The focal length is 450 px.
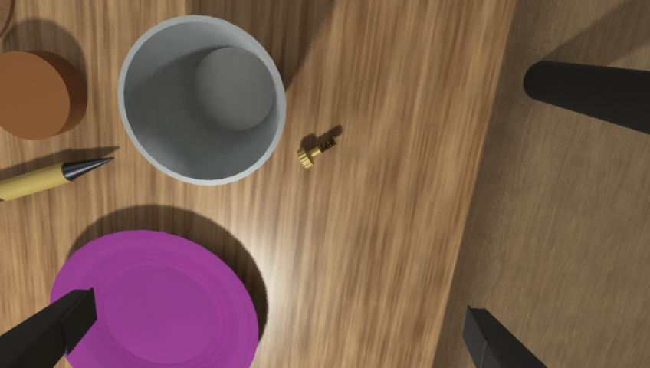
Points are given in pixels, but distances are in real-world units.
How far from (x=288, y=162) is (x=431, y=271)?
0.135 meters

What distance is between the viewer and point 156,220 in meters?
0.337

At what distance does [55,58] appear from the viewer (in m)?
0.295

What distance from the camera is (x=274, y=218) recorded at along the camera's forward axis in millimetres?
334

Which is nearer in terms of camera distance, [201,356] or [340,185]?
[340,185]

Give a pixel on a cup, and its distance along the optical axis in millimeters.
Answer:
(201, 100), 305 millimeters

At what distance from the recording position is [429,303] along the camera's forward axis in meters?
0.351

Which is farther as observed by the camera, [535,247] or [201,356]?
[535,247]

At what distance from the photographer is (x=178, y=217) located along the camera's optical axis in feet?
1.102

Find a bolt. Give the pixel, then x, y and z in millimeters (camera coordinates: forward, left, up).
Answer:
[315,152], at (307, 6, 22)

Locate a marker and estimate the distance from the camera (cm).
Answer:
[47, 178], 31.4 cm

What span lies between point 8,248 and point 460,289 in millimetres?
1085

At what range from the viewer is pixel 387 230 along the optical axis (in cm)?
33.4

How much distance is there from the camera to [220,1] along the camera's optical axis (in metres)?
0.290

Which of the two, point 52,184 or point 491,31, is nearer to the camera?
point 491,31

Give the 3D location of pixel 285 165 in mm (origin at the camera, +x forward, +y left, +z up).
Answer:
(321, 28, 13)

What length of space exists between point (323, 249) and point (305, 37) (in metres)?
0.152

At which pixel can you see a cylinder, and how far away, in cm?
(40, 94), 29.0 cm

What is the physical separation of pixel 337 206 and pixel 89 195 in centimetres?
18.2

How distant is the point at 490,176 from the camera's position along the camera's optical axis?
1.121 metres

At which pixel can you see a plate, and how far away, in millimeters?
(159,304), 354 millimeters

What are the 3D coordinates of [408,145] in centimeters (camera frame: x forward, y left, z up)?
(31.4, -5.7, 2.7)
